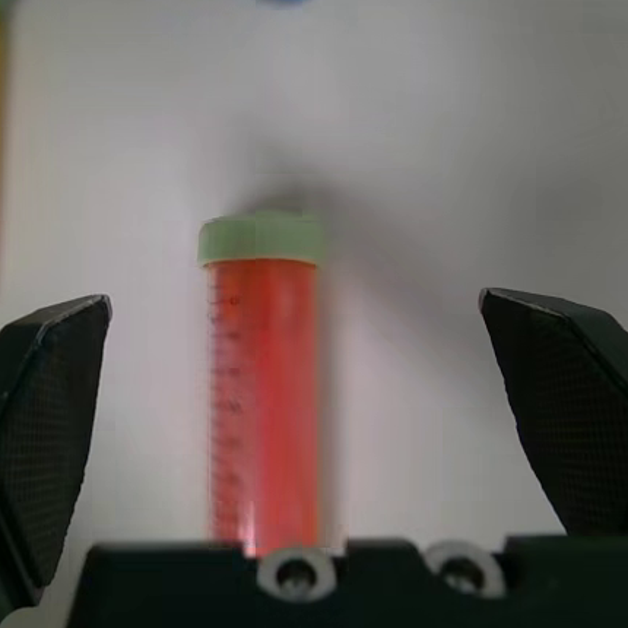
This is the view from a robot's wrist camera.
**Question:** The green cap near column 260, row 235 length? Answer in cm. Number only.
**Answer:** 3.4

**Question:** Tell me how wide the green cap near column 260, row 235 is. Answer in cm. Number only.
**Answer:** 1.2

**Question:** depth of the green cap near column 260, row 235
Answer in cm. Number only.
**Answer:** 15.1

